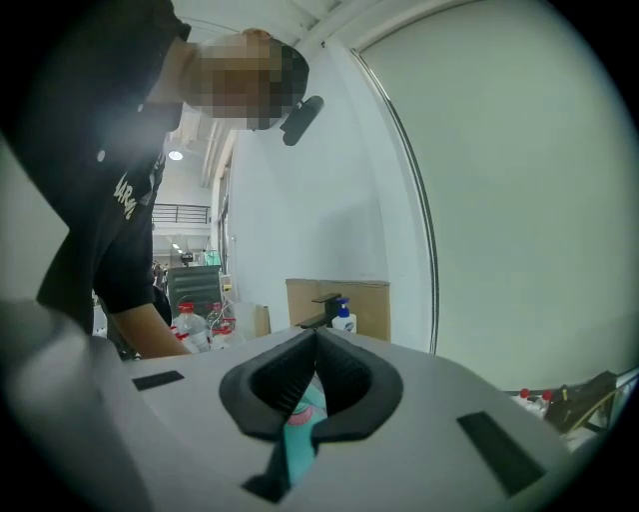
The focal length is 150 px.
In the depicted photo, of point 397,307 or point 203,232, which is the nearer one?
point 397,307

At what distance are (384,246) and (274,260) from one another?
744 mm

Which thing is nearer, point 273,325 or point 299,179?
point 299,179

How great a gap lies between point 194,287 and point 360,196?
4.890 ft

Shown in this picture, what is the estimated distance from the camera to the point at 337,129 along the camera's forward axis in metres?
0.56

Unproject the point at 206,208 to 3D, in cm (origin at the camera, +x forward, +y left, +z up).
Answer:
(466.9, 414.4, 161.1)

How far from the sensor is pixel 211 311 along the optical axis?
3.565ft

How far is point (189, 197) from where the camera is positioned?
4228 mm

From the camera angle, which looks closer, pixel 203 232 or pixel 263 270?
pixel 263 270

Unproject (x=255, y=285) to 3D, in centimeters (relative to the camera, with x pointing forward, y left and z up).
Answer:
(126.3, 56.8, -29.3)

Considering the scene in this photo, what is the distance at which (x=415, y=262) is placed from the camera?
36.7 cm

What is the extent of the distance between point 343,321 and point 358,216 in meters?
0.35

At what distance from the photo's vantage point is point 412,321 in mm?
367

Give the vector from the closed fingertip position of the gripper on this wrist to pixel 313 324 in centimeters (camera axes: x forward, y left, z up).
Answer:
(30.6, 1.1, -15.6)

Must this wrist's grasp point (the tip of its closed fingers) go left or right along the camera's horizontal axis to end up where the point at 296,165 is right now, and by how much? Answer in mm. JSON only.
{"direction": "left", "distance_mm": 125}

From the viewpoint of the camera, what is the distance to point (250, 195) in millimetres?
1326

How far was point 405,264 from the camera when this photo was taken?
38.7 cm

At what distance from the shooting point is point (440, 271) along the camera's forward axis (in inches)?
17.97

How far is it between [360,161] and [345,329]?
56.6 cm

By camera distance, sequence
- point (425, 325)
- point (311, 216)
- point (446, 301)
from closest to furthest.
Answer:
point (425, 325)
point (446, 301)
point (311, 216)

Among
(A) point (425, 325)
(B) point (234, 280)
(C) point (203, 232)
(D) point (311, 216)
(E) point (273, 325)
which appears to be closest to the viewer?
(A) point (425, 325)

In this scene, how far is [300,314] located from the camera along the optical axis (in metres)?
0.75

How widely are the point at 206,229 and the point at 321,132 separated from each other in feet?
18.64

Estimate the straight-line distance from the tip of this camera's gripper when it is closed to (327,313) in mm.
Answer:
388

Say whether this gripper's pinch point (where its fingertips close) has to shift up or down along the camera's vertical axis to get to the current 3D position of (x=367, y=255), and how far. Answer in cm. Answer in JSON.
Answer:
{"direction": "up", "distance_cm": 4.3}

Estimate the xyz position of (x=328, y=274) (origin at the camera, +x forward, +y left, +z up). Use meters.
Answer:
(0.628, -0.041, -0.093)

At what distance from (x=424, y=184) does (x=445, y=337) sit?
1.931 ft
